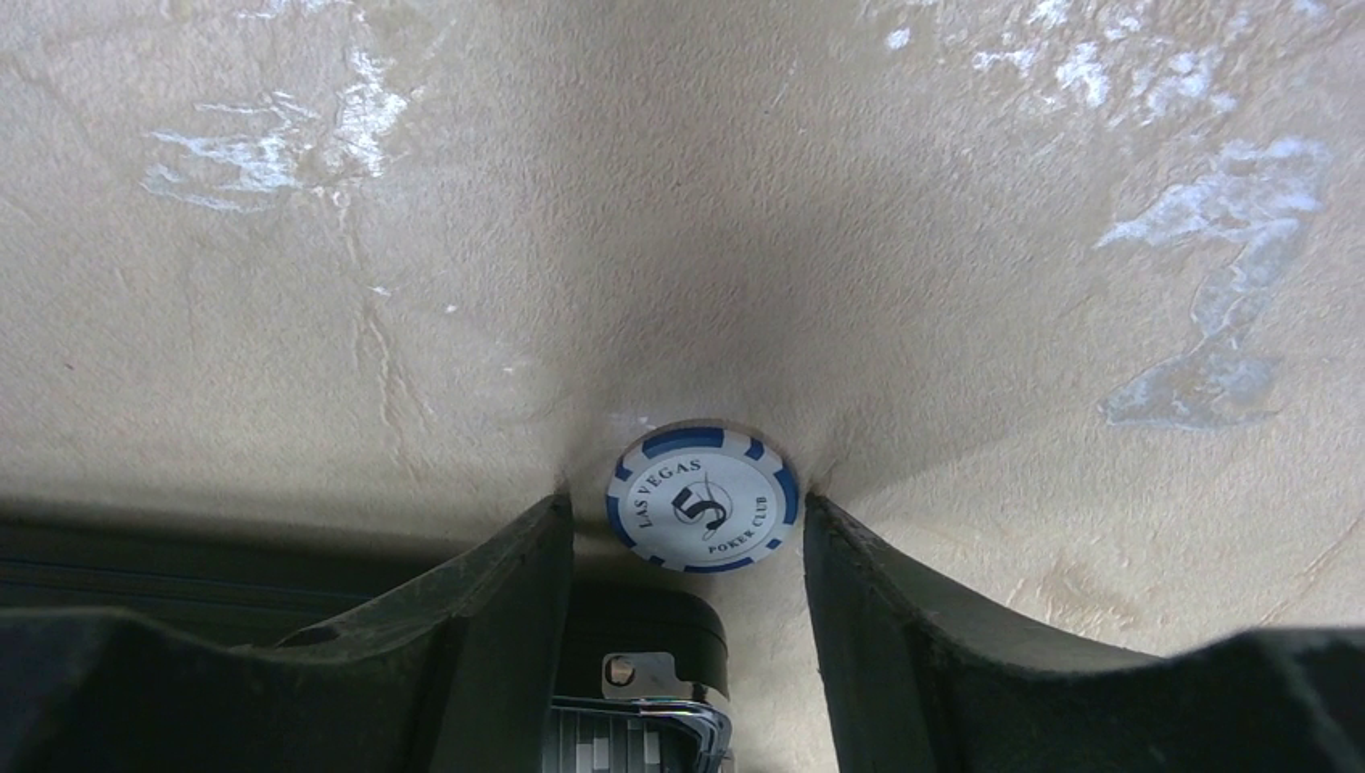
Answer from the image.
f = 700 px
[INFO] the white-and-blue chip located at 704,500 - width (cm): 4.0
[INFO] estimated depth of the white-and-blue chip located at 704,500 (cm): 14.3
